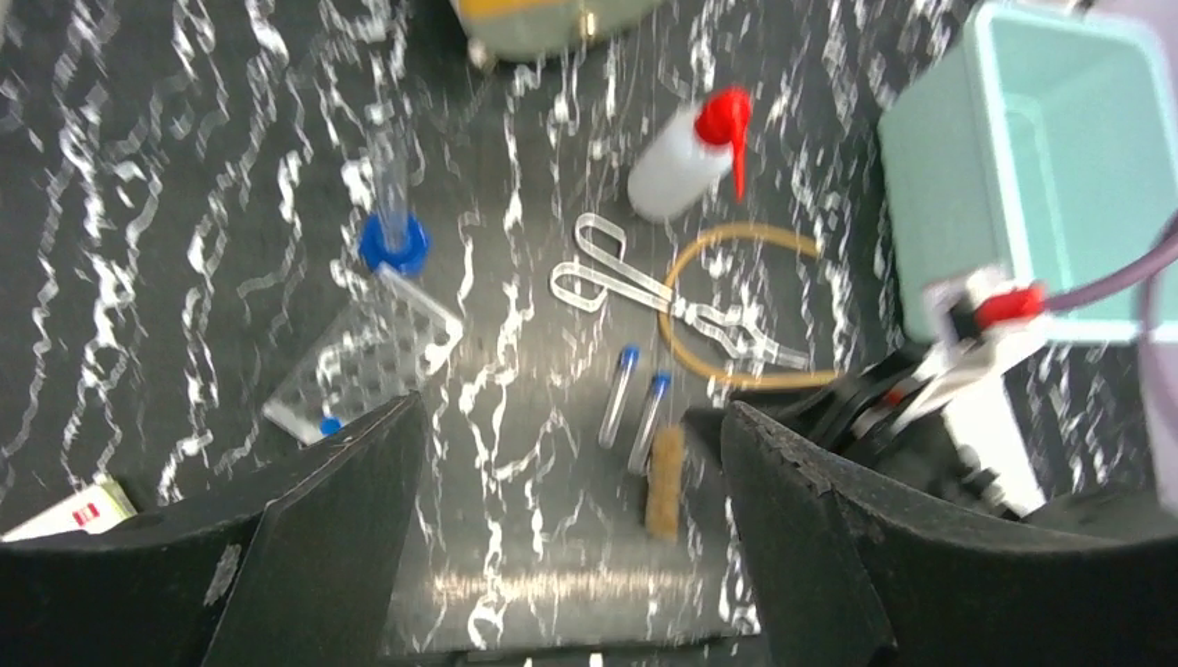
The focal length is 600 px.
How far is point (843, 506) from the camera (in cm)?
8.2
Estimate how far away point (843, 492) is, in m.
0.088
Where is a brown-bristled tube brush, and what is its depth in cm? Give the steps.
Position in the image: (664, 475)
Opposite edges: (660, 537), (669, 425)
Size in pixels = sqrt((669 - 660)**2 + (537 - 425)**2) = 112 px
Physical size ~ 8.9 cm
Distance = focal length * physical size / size in pixels = 600 * 8.9 / 112 = 47.7 cm
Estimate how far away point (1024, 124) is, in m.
0.640
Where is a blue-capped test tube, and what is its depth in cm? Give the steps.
Position in the image: (627, 360)
Opposite edges: (603, 445), (631, 347)
Size in pixels = sqrt((631 - 603)**2 + (445 - 347)**2) = 102 px
Physical size ~ 8.6 cm
Distance = focal length * physical size / size in pixels = 600 * 8.6 / 102 = 50.6 cm
